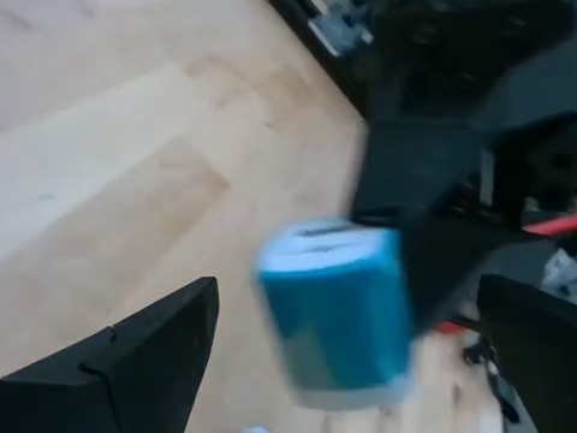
Q1. Along the viewing direction, how far away is the block near (337, 306)? In metres, please.
A1. 0.076 meters.

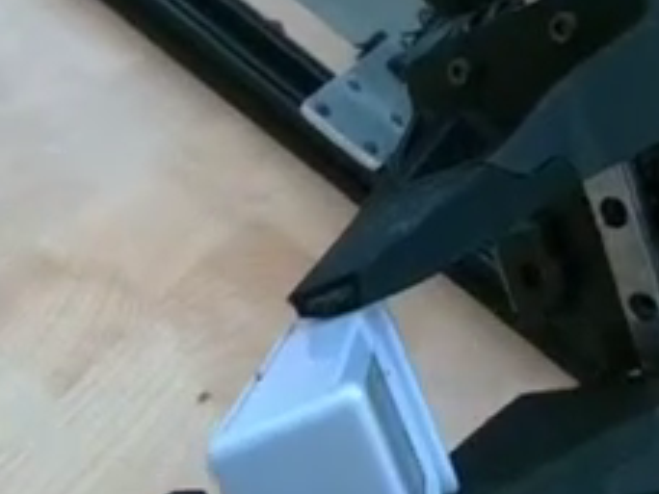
Q2. Along the viewing direction, how far away is pixel (290, 258)? In metres, please.
A2. 0.417 meters.

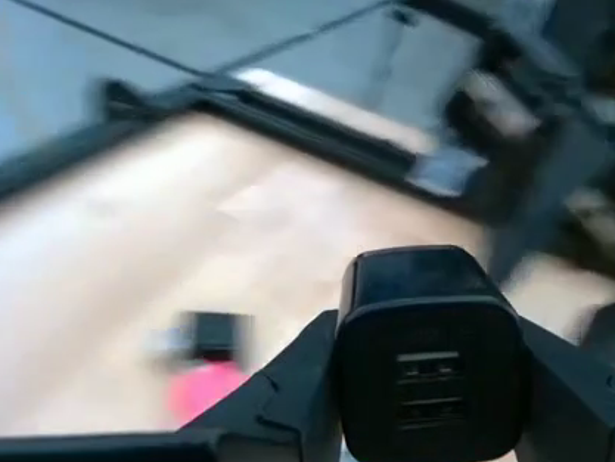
Q3. Along the viewing direction, how far away is the black charger near (431, 356)? In metres, please.
A3. 0.078 meters.

